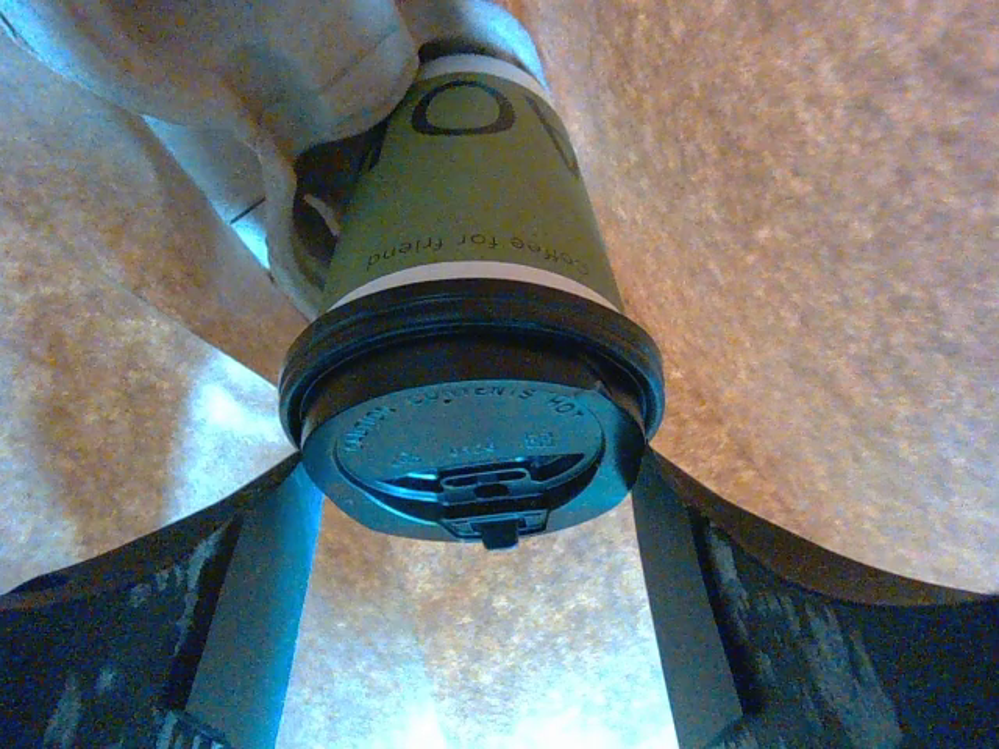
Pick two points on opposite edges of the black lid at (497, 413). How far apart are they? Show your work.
True size ≈ 7.7 cm
Edge pixels: (282, 385), (651, 434)
Size in pixels = √((651 − 282)² + (434 − 385)²) = 372 px
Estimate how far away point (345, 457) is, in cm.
12.5
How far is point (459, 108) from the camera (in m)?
0.164
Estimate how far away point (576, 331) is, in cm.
11.4
